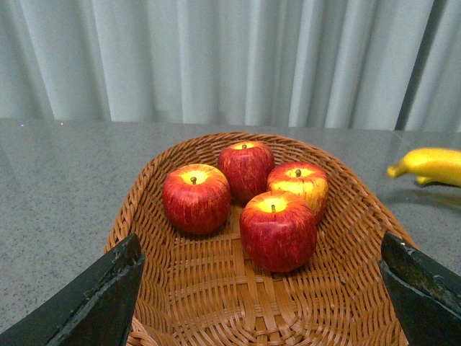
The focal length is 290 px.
nearest to cam (the apples|the apple basket): the apples
width of the apples: 6.7 cm
